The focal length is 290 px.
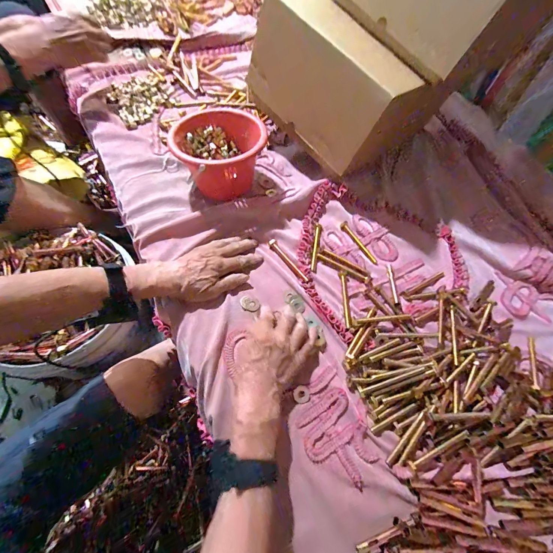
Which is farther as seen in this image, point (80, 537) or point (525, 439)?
point (80, 537)

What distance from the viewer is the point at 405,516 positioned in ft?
1.25

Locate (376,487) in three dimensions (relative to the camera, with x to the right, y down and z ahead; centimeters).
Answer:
(13.4, 28.3, 39.4)

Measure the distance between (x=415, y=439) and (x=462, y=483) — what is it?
77mm

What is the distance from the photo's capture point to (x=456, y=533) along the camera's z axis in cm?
37.3

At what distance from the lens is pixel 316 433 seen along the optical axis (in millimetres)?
419

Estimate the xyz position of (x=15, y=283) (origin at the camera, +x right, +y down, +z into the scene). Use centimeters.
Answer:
(-29.0, 0.8, 32.6)

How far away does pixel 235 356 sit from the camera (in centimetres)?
44.8

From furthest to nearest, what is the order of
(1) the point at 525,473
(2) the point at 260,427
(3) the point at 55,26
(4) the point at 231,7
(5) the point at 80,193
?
(4) the point at 231,7
(5) the point at 80,193
(3) the point at 55,26
(1) the point at 525,473
(2) the point at 260,427

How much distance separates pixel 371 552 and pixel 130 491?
0.54 metres

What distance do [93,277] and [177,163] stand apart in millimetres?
345

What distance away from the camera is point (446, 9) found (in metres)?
0.68

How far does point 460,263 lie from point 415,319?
6.65 inches

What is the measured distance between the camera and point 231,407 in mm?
427

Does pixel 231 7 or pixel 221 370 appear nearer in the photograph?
pixel 221 370

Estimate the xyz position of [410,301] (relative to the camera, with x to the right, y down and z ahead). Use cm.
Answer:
(24.5, 4.5, 53.3)

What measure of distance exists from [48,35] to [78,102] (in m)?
0.14

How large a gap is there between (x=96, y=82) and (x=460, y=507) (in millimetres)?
1100

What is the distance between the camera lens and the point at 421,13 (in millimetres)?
692

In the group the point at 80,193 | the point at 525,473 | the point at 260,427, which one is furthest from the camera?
the point at 80,193

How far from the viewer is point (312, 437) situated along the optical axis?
0.42 metres

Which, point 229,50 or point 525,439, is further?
point 229,50

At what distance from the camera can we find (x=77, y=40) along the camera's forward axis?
0.60m
